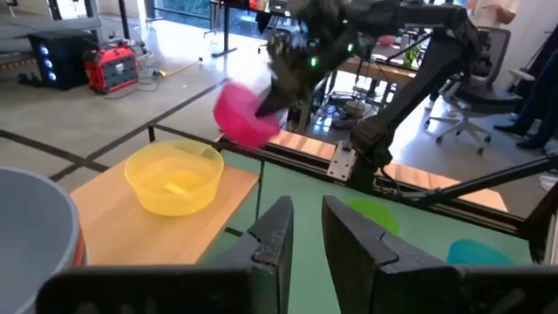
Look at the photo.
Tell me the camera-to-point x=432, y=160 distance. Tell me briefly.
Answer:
It's roughly 8.4 ft from the lens.
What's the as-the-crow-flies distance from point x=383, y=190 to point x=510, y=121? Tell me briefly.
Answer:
It's about 12.5 ft.
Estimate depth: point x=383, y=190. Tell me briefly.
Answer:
Estimated at 2.2 ft.
